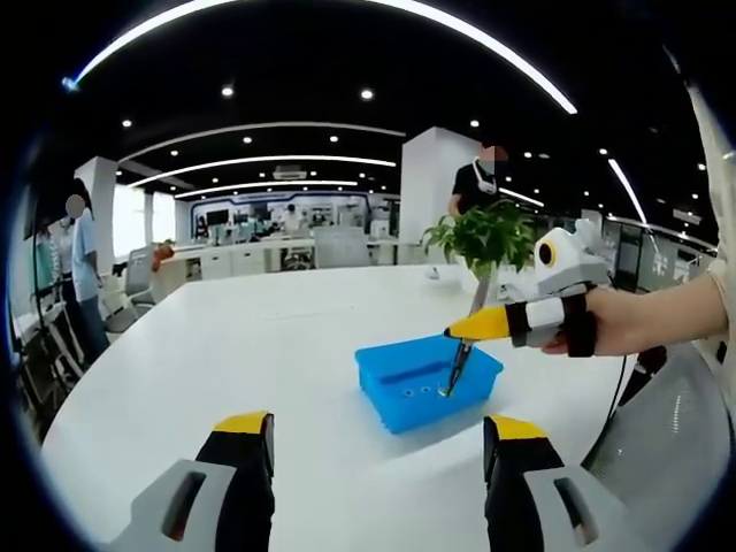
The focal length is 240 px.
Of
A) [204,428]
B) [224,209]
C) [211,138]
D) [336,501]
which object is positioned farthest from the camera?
[224,209]

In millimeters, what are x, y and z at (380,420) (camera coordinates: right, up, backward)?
(-1, -145, -263)

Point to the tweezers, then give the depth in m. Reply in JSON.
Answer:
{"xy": [457, 369], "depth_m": 0.198}

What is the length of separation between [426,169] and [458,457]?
3.391 meters

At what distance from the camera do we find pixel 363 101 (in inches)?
93.34

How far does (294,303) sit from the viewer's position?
2.163ft

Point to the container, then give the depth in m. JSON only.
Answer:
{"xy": [397, 406], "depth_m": 0.223}

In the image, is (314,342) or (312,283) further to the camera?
(312,283)

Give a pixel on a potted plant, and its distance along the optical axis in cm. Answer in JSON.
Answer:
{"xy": [490, 236], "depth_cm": 66.0}

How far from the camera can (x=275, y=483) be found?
162 mm

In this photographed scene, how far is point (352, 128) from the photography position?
3.122 m

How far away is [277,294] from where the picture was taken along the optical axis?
2.378ft

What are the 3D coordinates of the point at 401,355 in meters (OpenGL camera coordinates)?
(0.030, -0.083, -0.344)

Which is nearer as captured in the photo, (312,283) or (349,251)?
(312,283)

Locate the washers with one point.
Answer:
(415, 392)

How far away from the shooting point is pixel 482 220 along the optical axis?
2.229 feet

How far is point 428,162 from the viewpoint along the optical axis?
2864 millimetres

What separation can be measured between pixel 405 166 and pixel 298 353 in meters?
3.759

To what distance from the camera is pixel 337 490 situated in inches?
6.58

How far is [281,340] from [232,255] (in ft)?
7.657

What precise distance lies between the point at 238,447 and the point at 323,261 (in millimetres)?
1754
